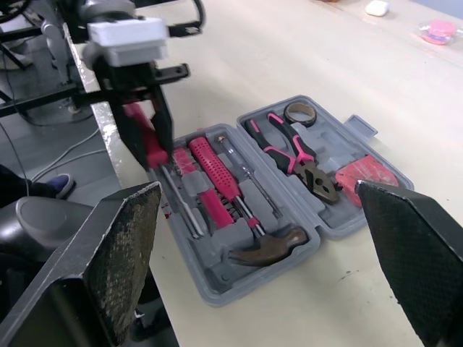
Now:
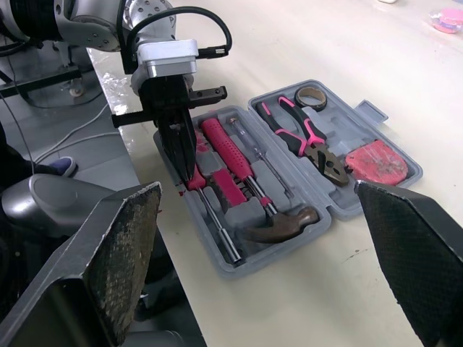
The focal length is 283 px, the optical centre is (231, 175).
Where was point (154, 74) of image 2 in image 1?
moved
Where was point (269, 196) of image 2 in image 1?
[257, 216]
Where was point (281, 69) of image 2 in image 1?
[271, 84]
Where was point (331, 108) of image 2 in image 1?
[321, 124]
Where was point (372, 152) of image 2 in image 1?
[362, 168]
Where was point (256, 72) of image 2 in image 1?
[245, 89]
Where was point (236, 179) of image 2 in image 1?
[224, 200]
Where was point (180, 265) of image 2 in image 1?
[166, 292]
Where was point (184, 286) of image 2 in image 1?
[169, 314]
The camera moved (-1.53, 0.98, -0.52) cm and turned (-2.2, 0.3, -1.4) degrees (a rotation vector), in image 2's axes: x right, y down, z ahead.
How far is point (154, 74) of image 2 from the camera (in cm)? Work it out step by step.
In image 1: it moved, so can't triangulate
Estimated depth ≈ 23.0 cm
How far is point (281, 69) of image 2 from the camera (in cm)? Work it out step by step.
In image 1: (271, 84)
Lens distortion: small
Corrected for the turn = (271, 84) rotated by (2.2, -0.3, 1.4) degrees = (272, 73)
Shift in x = 272 - 281 = -9 px, too small to triangulate
Estimated depth ≈ 44.9 cm
